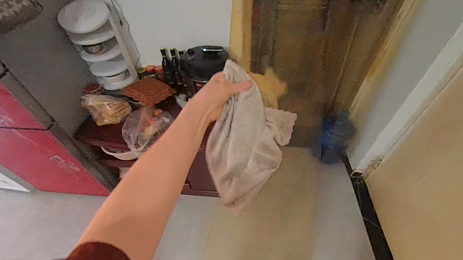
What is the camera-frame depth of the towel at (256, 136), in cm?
42.0
